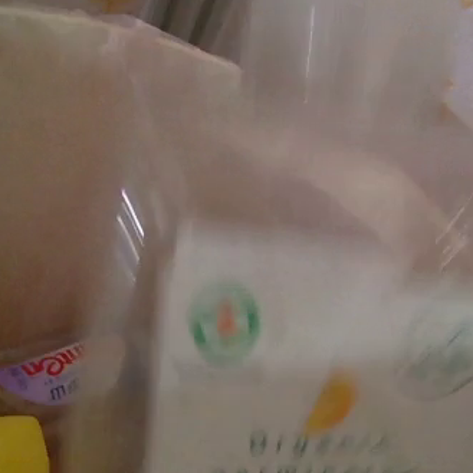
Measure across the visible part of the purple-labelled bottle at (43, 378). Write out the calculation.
Actual size ≈ 2.4 cm
Edge pixels: (36, 357), (52, 405)
Size in the image = √((52 - 36)² + (405 - 357)²) = 51 px
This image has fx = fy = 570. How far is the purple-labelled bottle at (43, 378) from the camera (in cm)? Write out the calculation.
Depth = focal length · actual size / size in the image = 570 · 2.4 / 51 = 26.8 cm
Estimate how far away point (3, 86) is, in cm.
17.9
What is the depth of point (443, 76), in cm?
28.1
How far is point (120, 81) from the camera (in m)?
0.197
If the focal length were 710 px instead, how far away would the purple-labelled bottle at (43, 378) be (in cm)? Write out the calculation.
Depth = focal length · actual size / size in the image = 710 · 2.4 / 51 = 33.4 cm
